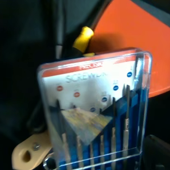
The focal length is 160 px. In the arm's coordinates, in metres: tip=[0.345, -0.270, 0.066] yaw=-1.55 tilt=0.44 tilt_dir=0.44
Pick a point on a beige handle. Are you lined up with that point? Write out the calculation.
Beige handle: pixel (28, 152)
Going straight down, the gripper lands at: (69, 133)
Gap right in the picture ≈ -0.038 m
Gap up in the picture ≈ -0.025 m
Picture right, in the arm's axes = (cos(yaw), sin(yaw)) = (cos(-1.55), sin(-1.55)) = (0.021, -1.000)
Picture up, in the arm's axes = (-sin(yaw), cos(yaw)) = (1.000, 0.021)
Move = gap right · picture right + gap up · picture up = -0.038 · (0.021, -1.000) + (-0.025) · (1.000, 0.021) = (-0.026, 0.037) m
Goal = tip + move = (0.345, -0.270) + (-0.026, 0.037) = (0.319, -0.233) m
Distance to move = √((-0.026)² + 0.037²) = 0.045 m
Lined up (within 0.02 m)? 0.045 ≥ 0.02, so no
